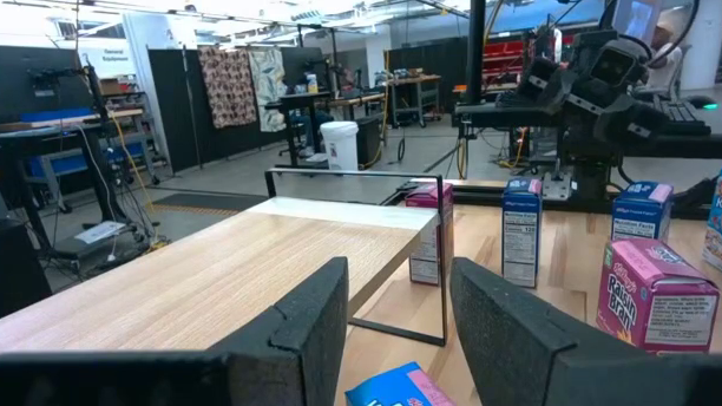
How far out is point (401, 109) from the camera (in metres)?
5.581

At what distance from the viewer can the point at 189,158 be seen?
5123mm

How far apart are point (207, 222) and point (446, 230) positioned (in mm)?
3286

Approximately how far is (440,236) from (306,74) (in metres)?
4.223

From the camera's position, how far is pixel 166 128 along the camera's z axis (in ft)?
15.987

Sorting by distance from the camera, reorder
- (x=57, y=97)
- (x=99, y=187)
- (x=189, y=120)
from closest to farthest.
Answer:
(x=57, y=97), (x=99, y=187), (x=189, y=120)

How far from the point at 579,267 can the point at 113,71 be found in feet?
18.172

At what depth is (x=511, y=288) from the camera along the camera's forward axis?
8.2 centimetres

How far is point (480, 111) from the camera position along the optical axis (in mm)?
1142

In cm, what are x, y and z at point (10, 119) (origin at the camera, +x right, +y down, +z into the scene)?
(-225.3, -53.4, 246.2)

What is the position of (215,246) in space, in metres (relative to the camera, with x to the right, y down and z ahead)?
(-0.122, 0.036, 0.321)

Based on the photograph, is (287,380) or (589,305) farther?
(589,305)

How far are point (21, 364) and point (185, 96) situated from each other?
18.440 ft

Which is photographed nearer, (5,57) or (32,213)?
(5,57)

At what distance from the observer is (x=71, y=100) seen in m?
2.701

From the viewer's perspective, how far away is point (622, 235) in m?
0.398

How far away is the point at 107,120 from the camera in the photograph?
9.285ft

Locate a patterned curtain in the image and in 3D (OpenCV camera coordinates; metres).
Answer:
[227, 86], at (-1.847, -1.604, 5.292)
